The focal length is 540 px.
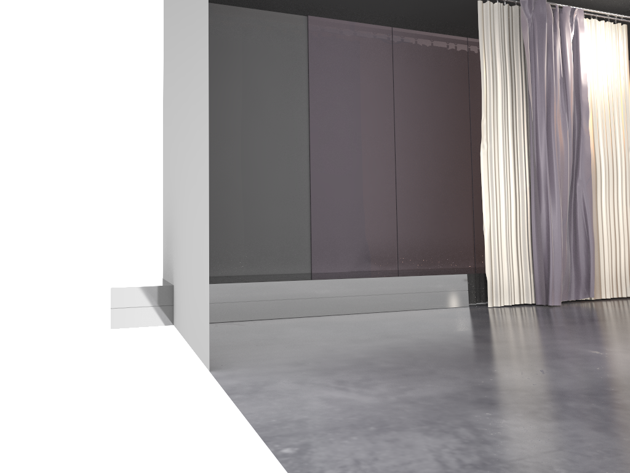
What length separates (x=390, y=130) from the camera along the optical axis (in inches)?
236

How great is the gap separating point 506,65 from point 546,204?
1.37 metres

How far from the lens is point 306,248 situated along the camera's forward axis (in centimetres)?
559

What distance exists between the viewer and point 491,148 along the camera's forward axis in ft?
16.5

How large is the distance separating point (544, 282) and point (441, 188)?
167cm

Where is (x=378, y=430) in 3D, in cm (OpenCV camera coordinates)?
(20, 70, 172)

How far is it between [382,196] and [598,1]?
9.61 feet

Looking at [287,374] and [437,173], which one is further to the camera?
[437,173]

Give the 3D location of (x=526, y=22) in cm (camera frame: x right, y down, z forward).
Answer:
(198, -174, 508)

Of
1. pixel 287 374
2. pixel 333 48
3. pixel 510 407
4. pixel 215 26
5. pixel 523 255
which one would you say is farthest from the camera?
pixel 333 48

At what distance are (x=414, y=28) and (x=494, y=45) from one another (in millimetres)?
1265

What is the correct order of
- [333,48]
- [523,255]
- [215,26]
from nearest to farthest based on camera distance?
1. [523,255]
2. [215,26]
3. [333,48]

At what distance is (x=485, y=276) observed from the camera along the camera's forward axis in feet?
16.7

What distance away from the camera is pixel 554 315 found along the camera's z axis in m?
4.32

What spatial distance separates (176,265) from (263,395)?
6.65ft

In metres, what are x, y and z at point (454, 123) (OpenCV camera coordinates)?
(1.62, -0.99, 6.29)

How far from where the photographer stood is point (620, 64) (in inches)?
223

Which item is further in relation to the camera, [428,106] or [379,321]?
[428,106]

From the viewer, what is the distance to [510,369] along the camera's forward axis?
2521 mm

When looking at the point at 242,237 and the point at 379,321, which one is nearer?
the point at 379,321

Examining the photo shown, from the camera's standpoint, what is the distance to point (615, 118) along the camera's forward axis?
5.59 meters

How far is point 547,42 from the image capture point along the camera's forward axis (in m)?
5.15

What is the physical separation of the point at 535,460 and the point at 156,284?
3.28 m
